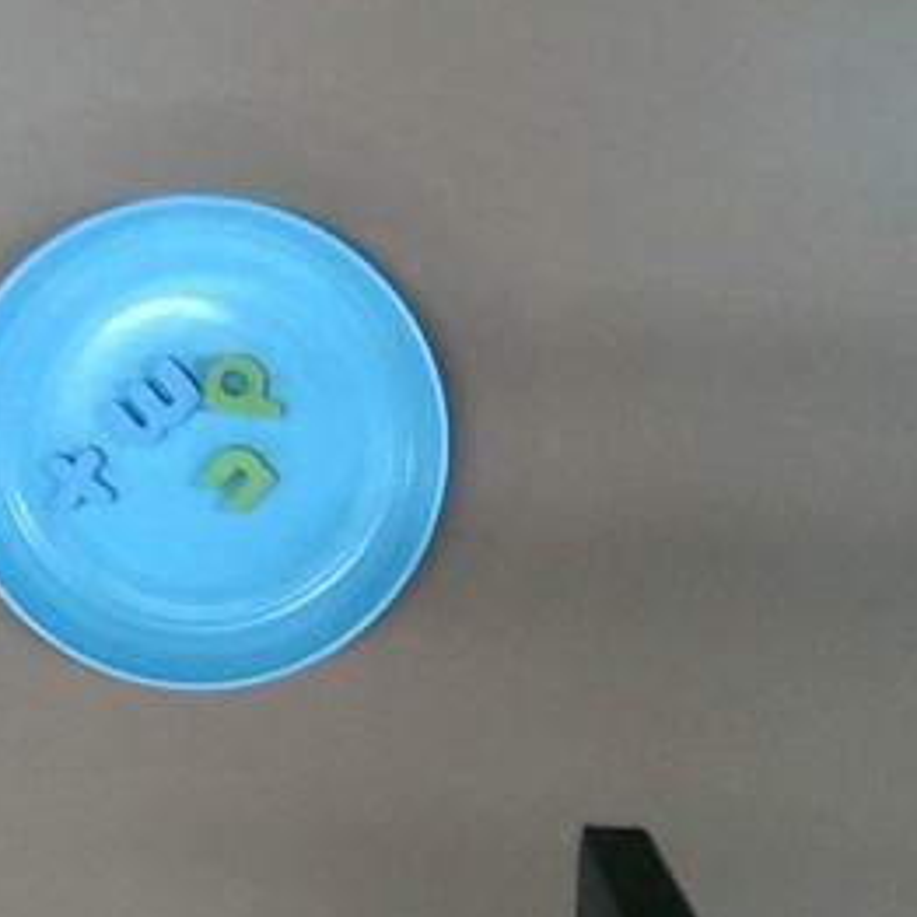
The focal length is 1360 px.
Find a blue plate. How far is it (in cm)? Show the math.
Location: (194, 400)
Opposite edges: (196, 197), (196, 687)
Size in pixels = 687 - 197 = 490 px
Actual size: about 19.9 cm
Depth = focal length * actual size / size in pixels = 1360 * 19.9 / 490 = 55.2 cm
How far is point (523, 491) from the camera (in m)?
0.569
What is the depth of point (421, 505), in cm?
54.5
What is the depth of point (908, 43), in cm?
54.3
